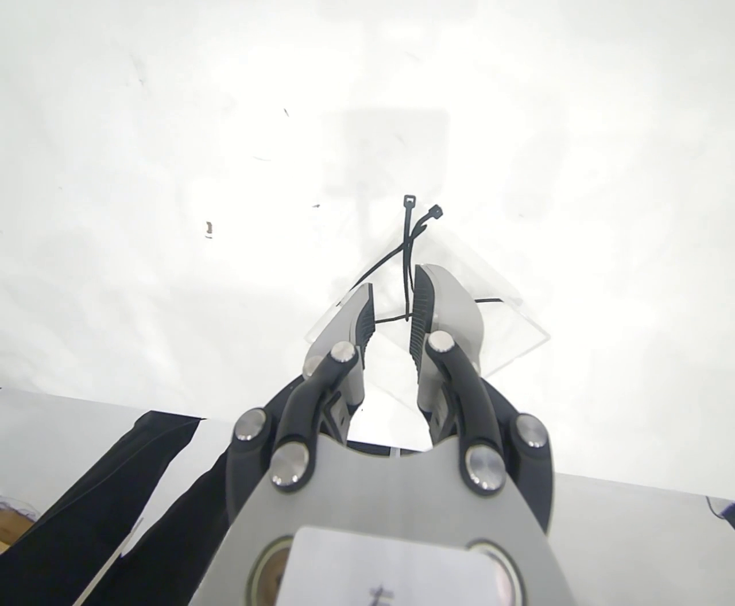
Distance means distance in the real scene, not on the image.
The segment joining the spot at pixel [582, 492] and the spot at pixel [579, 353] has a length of 1.712 metres.
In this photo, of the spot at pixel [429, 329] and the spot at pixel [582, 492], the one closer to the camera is the spot at pixel [429, 329].
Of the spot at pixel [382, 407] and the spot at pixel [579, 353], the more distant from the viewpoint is the spot at pixel [382, 407].
